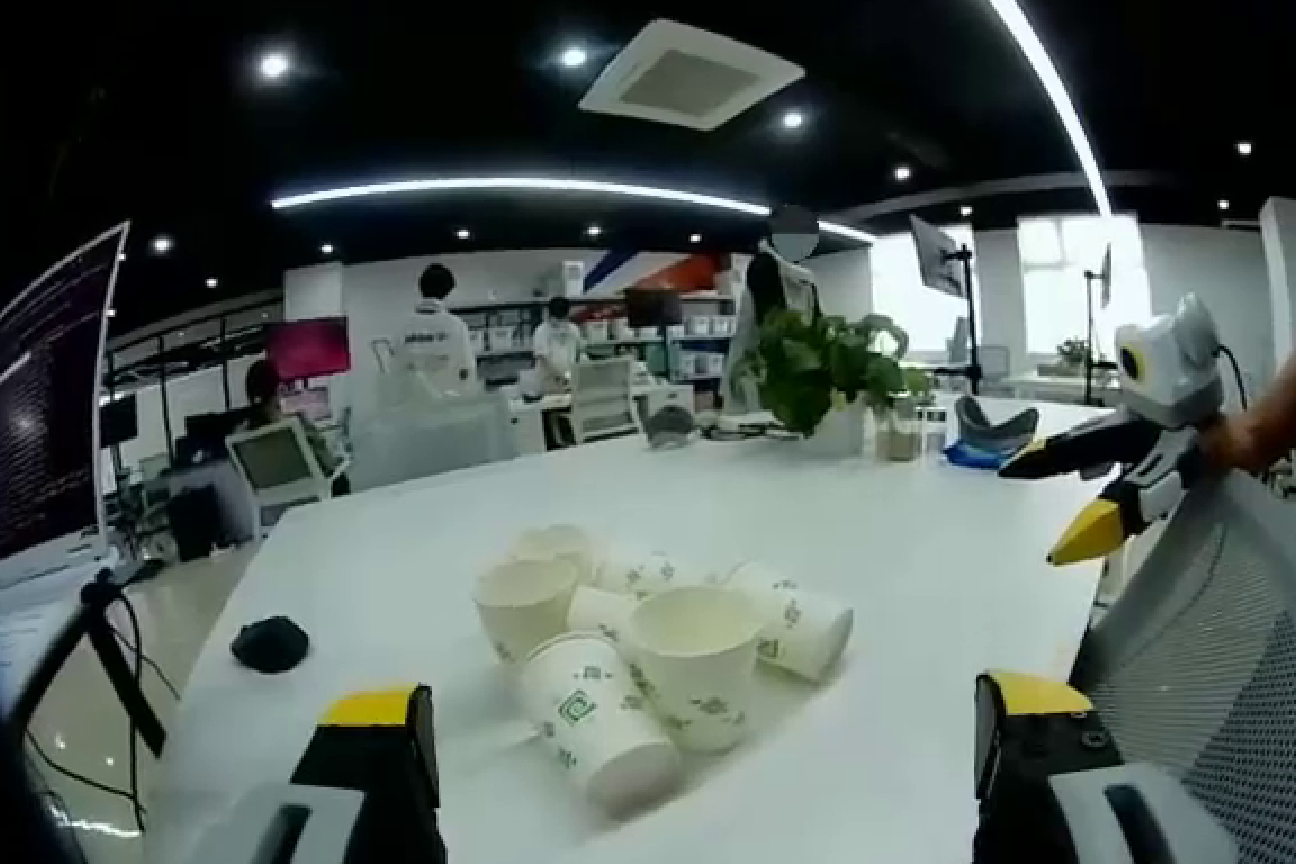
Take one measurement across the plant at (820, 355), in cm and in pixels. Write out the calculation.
True span ≈ 22.4 cm
Edge pixels: (817, 427), (823, 316)
Span in pixels = √((823 - 817)² + (427 - 316)²) = 111 px
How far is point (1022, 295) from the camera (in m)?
4.489
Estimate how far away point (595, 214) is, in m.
5.143
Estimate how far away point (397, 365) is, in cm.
200.6
